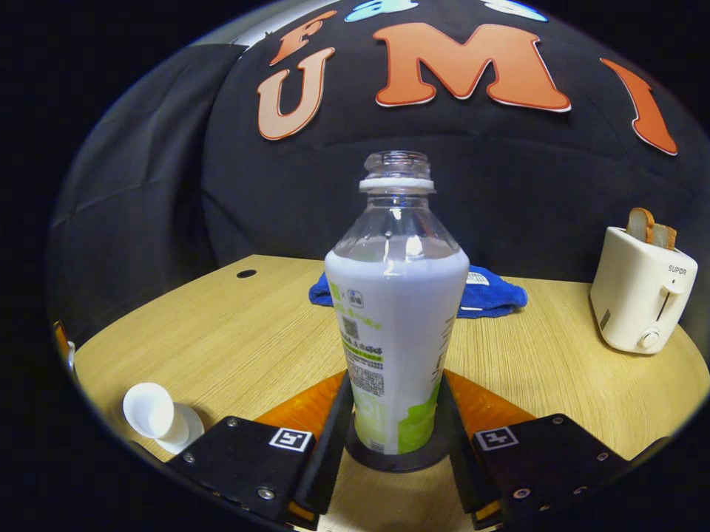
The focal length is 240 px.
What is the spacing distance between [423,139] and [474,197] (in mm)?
142

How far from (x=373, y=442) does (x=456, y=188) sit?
39.3cm

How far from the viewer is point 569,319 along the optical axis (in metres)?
0.232

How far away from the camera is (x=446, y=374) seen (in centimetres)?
12.2

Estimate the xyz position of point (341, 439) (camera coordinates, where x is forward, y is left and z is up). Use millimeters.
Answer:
(84, 11, -92)

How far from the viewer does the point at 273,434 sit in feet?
0.213

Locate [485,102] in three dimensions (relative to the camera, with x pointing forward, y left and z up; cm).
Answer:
(24.3, -18.8, 29.8)

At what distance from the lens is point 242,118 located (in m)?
0.527

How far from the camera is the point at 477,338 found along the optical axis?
259 millimetres

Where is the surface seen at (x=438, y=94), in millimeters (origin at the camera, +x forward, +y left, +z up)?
(276, -121, 327)

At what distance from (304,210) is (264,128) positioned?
0.300m

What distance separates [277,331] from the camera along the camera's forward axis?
1.047 feet

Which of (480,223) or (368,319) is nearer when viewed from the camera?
(368,319)

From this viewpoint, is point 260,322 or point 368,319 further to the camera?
point 260,322

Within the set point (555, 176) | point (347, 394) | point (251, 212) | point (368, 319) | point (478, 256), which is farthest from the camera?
point (251, 212)

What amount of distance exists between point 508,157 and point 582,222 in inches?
7.04

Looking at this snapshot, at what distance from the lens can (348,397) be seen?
0.115 meters

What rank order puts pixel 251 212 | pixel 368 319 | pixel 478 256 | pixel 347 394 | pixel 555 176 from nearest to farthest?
pixel 368 319 → pixel 347 394 → pixel 555 176 → pixel 478 256 → pixel 251 212

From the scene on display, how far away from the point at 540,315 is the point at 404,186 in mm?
329

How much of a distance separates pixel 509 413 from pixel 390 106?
1.570ft

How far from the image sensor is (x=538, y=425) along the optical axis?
49 mm

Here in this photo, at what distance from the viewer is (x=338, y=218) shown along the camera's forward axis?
0.507 metres
